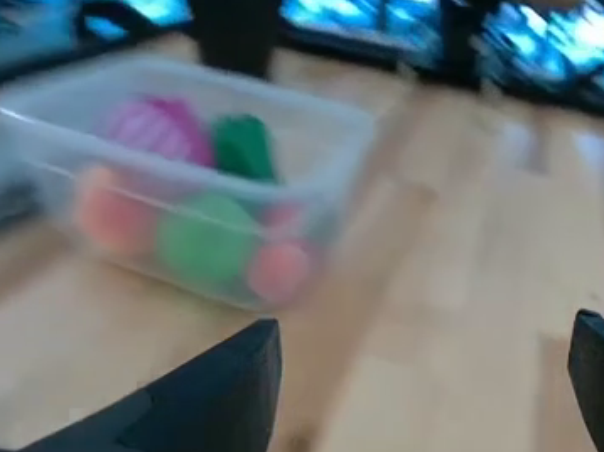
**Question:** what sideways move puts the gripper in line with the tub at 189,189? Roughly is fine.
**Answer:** Left: 0.09 meters

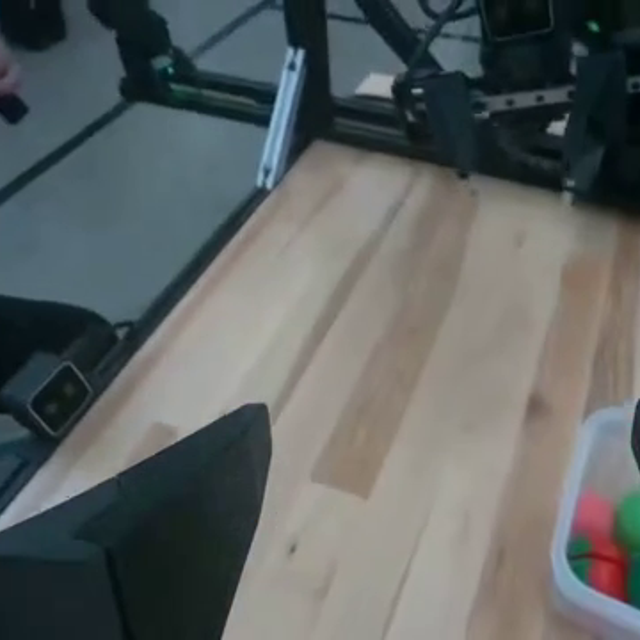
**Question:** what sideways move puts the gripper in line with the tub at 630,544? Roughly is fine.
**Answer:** Right: 0.13 meters

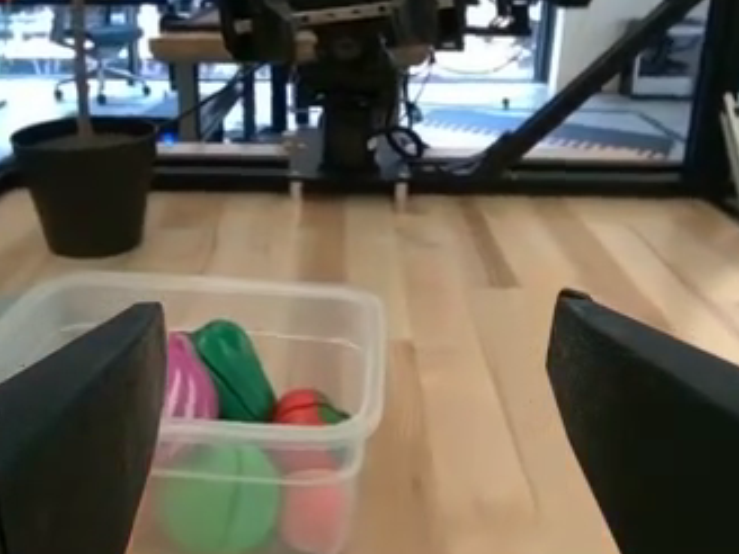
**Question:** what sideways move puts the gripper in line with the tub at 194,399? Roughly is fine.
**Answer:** Left: 0.04 meters

